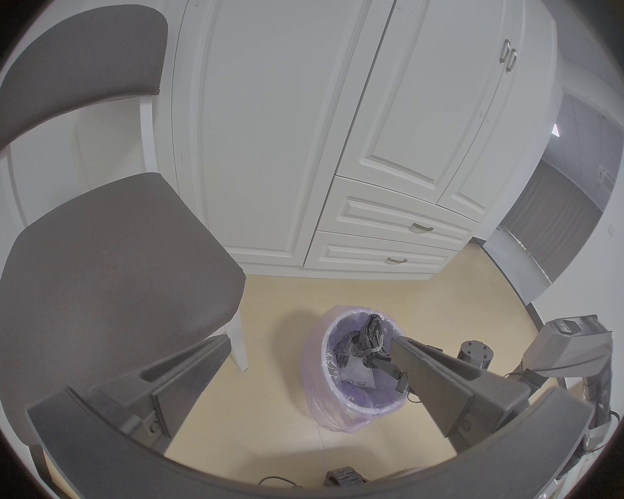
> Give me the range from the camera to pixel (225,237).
52.2 centimetres.
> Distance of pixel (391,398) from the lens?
27.6 centimetres.
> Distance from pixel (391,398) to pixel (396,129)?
60.6 centimetres.
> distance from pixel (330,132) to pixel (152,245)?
39.4 centimetres.
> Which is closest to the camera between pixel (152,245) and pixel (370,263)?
Pixel (152,245).
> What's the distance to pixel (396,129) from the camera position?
36.3 centimetres.
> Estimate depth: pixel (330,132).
35.8 centimetres.
